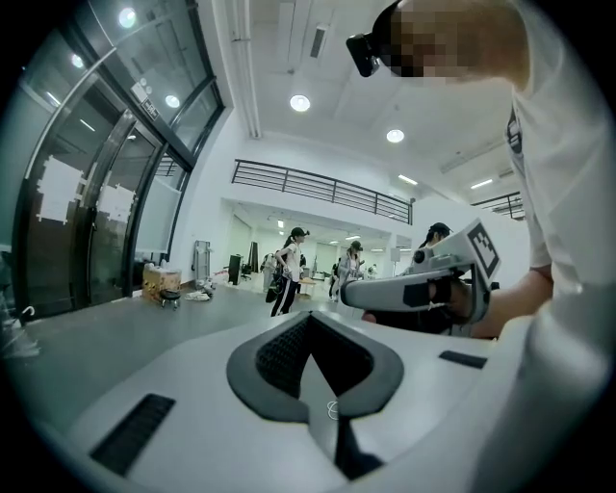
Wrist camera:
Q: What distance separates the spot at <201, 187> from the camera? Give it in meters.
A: 2.606 meters
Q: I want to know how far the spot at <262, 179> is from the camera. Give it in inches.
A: 159.3 inches
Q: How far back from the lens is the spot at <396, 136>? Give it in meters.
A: 3.413 meters
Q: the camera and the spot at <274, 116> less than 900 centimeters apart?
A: yes
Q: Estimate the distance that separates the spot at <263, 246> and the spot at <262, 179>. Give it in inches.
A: 188.2 inches
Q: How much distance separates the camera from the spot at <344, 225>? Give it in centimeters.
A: 473.4 centimeters
